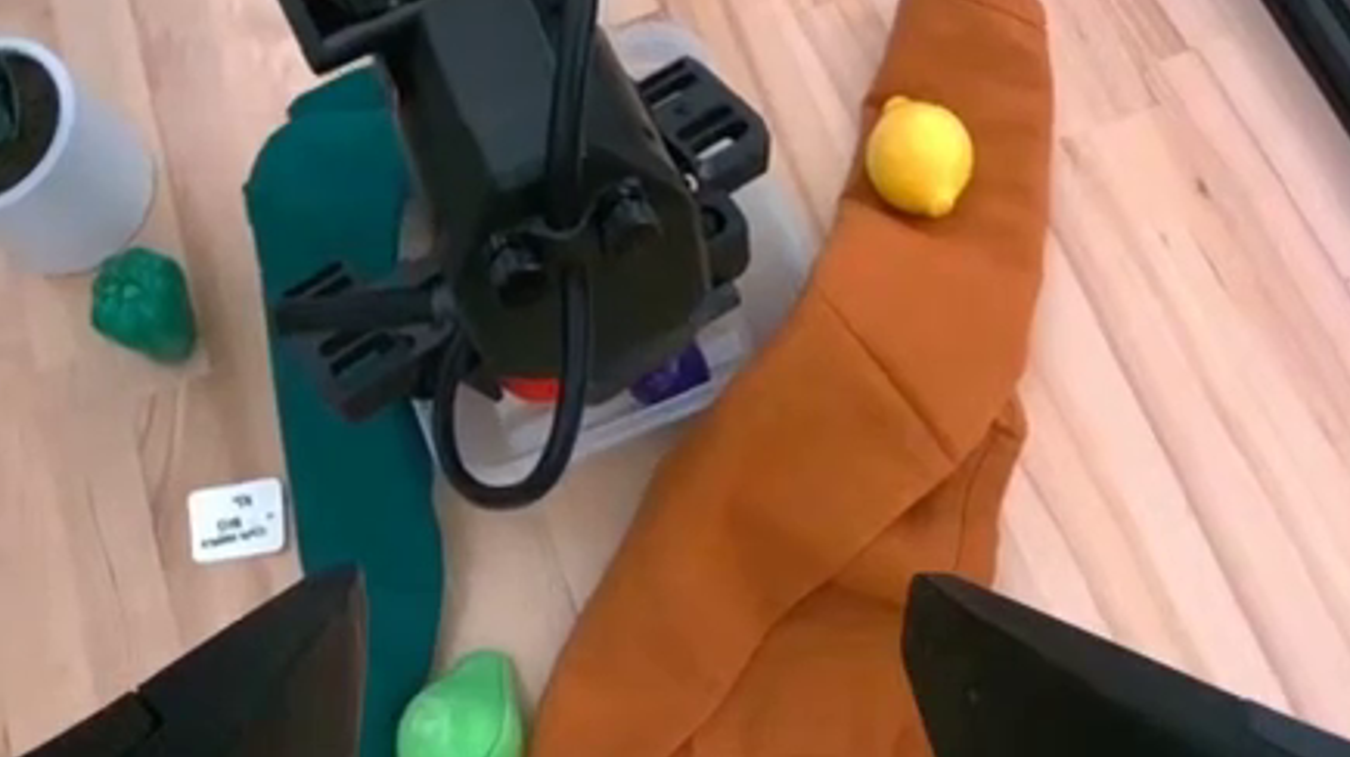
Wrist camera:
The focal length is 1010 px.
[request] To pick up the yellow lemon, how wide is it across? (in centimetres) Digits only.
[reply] 4.4
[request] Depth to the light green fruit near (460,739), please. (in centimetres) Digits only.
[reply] 40.0
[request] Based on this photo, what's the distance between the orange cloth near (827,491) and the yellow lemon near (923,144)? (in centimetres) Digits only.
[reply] 16.4
